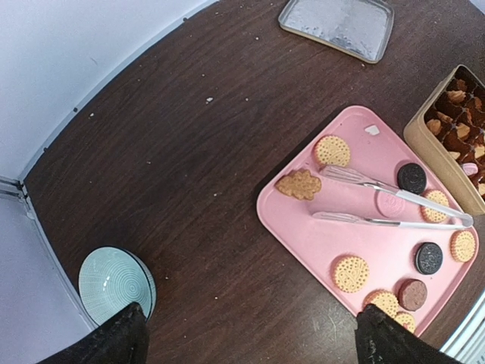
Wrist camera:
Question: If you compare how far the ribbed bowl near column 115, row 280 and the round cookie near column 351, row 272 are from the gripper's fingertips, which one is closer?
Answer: the round cookie

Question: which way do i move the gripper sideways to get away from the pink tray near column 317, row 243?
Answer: left

